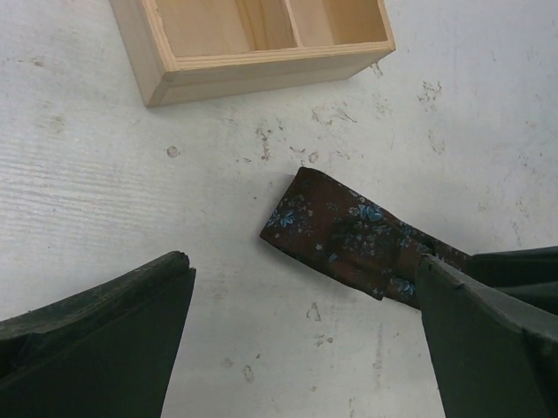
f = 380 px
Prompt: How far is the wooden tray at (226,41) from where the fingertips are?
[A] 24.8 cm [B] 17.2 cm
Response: [B]

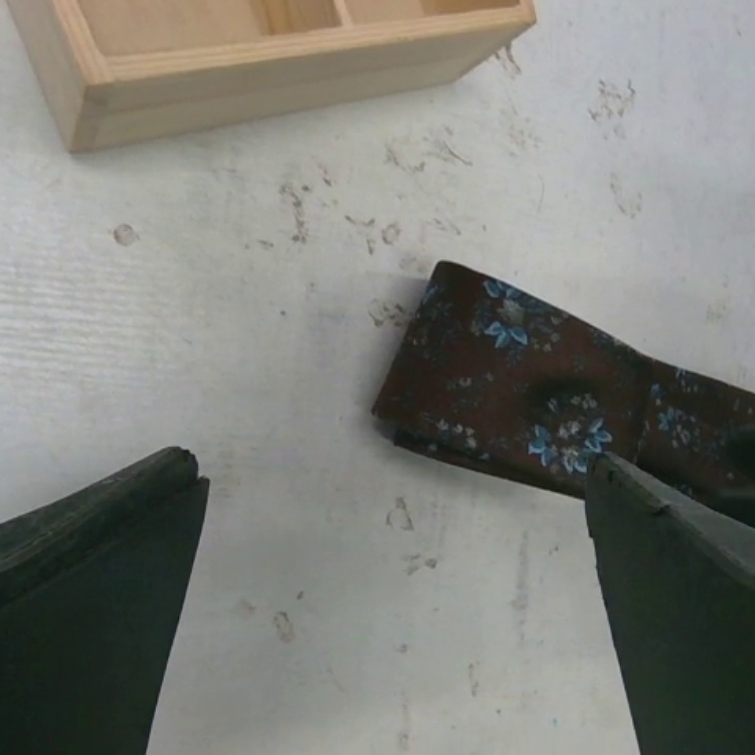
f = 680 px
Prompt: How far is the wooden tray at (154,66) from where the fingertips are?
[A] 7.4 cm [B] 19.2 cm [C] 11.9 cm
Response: [C]

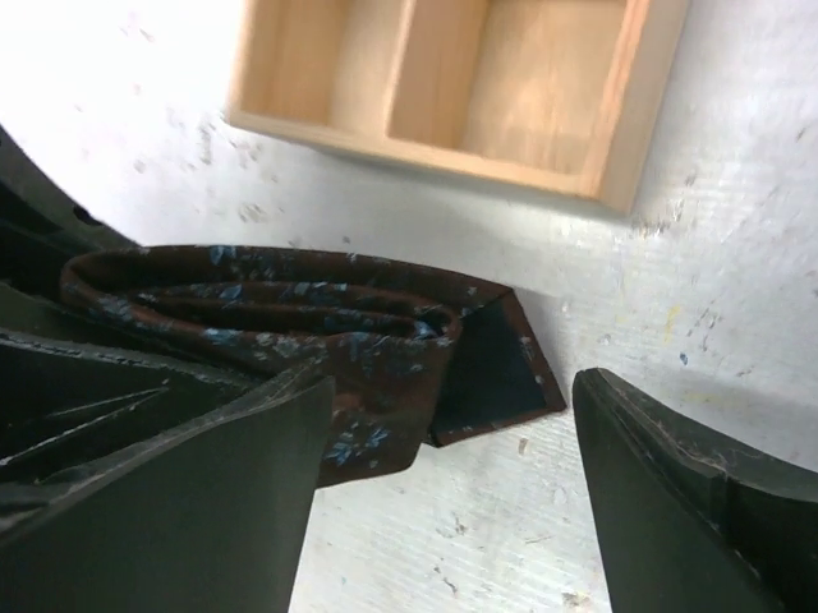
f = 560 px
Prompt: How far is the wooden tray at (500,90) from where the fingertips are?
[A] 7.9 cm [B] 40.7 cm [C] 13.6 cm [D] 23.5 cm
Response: [C]

